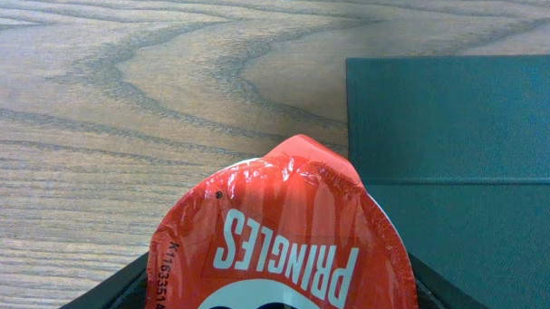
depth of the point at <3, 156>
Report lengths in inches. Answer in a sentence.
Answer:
The distance from the camera to the point at <3, 156> is 8 inches.
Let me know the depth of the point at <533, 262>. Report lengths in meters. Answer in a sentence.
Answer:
Measured from the camera, the point at <533, 262> is 0.16 meters away.
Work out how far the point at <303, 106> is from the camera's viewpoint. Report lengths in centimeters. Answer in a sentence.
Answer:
The point at <303, 106> sits 18 centimeters from the camera.
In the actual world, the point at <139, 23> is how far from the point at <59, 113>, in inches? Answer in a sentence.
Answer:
distance from the point at <139, 23> to the point at <59, 113> is roughly 3 inches
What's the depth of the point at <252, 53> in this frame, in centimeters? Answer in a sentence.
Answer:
The estimated depth of the point at <252, 53> from the camera is 19 centimeters.
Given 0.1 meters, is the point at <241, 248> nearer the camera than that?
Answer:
Yes
